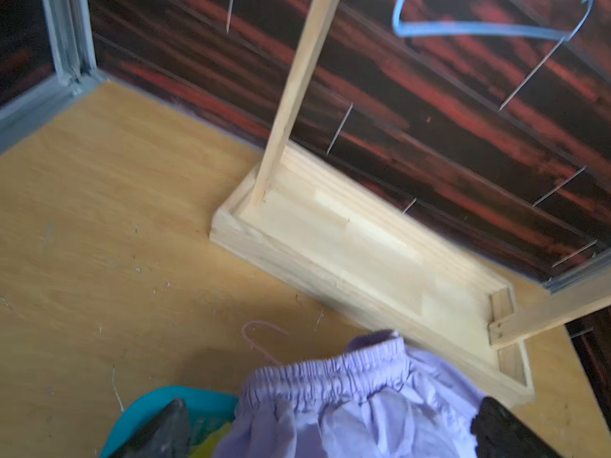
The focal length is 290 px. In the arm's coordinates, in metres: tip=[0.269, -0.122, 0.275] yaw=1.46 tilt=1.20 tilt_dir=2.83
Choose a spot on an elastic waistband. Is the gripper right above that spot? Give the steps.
Elastic waistband: pixel (327, 370)
Where the gripper would land: (233, 453)
Error right in the picture ≈ 0.066 m
Error up in the picture ≈ 0.056 m
Picture right, in the arm's axes = (cos(yaw), sin(yaw)) = (cos(1.46), sin(1.46)) = (0.111, 0.994)
Picture up, in the arm's axes = (-sin(yaw), cos(yaw)) = (-0.994, 0.111)
Move = error right × picture right + error up × picture up = 0.066 × (0.111, 0.994) + 0.056 × (-0.994, 0.111) = (-0.048, 0.072) m
Target = tip + move = (0.269, -0.122) + (-0.048, 0.072) = (0.221, -0.050) m
Length of the move = √((-0.048)² + 0.072²) = 0.087 m
Lined up (within 0.02 m)? 0.087 ≥ 0.02, so no
